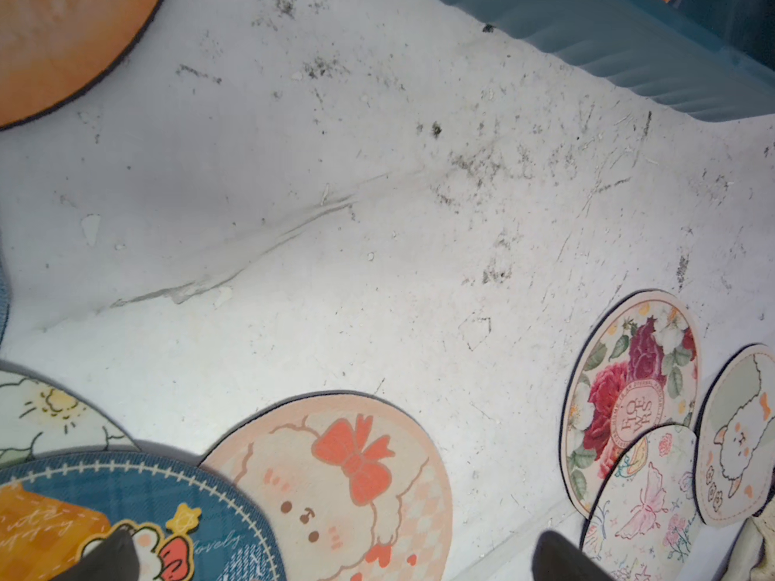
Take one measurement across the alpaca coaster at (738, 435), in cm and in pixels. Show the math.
Actual size ≈ 17.9 cm
Edges: (719, 526), (757, 344)
Size in the image = √((757 - 719)² + (526 - 344)²) = 186 px
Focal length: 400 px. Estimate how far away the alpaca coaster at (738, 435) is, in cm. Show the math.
Depth = focal length × actual size / size in the image = 400 × 17.9 / 186 = 38.5 cm
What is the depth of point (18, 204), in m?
0.143
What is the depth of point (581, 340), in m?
0.282
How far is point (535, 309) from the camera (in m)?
0.258
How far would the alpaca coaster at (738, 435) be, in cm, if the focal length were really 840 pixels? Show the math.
Depth = focal length × actual size / size in the image = 840 × 17.9 / 186 = 80.8 cm
